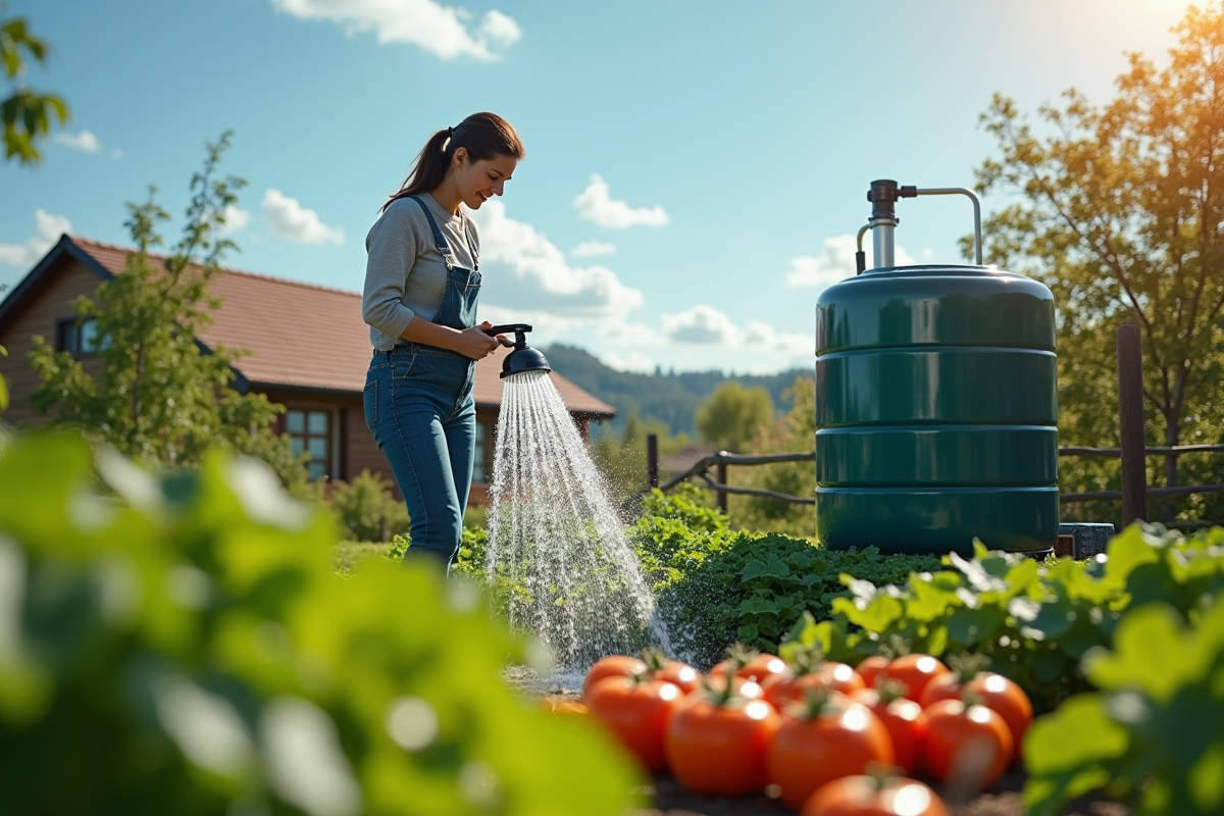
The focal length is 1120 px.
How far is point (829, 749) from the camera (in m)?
1.590
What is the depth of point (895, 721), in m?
1.751
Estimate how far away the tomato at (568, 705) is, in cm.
213.5
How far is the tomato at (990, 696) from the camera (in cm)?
184.6
